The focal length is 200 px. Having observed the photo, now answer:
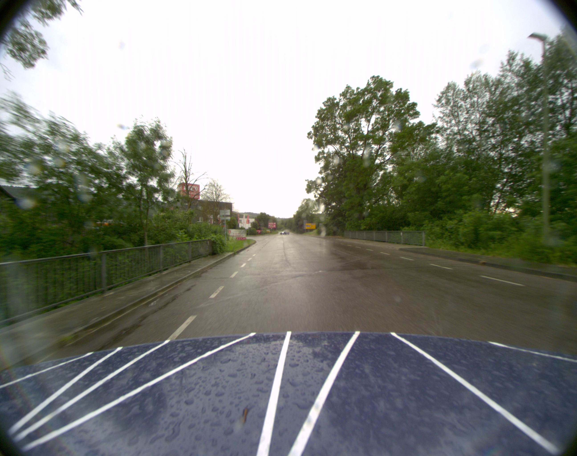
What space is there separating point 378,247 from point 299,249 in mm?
5938

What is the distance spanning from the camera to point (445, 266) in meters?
8.01

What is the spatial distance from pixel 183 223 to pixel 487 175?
79.3 ft

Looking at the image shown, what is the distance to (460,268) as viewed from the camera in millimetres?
7584

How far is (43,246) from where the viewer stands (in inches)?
327

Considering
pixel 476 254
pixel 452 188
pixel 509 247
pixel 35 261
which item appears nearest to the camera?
pixel 35 261

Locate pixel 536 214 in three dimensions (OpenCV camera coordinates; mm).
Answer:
(12538, -782, 10304)

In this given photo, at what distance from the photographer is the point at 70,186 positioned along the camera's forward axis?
729 centimetres

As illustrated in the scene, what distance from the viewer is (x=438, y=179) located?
59.3 ft

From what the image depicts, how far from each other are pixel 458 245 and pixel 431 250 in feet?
4.26

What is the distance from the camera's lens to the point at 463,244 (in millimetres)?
10625

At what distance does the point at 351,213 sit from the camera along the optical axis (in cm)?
2609

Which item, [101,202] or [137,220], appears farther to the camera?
[137,220]

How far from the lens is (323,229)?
4701 cm

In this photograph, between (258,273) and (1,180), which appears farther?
(258,273)

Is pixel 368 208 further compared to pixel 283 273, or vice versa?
pixel 368 208

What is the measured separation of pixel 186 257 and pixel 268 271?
3806 mm

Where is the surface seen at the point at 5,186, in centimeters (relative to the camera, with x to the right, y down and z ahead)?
(-451, -70, 321)

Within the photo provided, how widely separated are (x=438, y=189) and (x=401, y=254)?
426 inches

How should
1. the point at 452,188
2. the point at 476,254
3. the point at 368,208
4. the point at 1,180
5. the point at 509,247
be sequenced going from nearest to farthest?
the point at 1,180
the point at 509,247
the point at 476,254
the point at 452,188
the point at 368,208

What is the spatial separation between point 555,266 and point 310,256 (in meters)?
9.28

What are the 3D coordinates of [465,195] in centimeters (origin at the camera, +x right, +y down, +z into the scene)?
(1434, -285, 1655)

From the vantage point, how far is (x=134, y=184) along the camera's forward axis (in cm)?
991
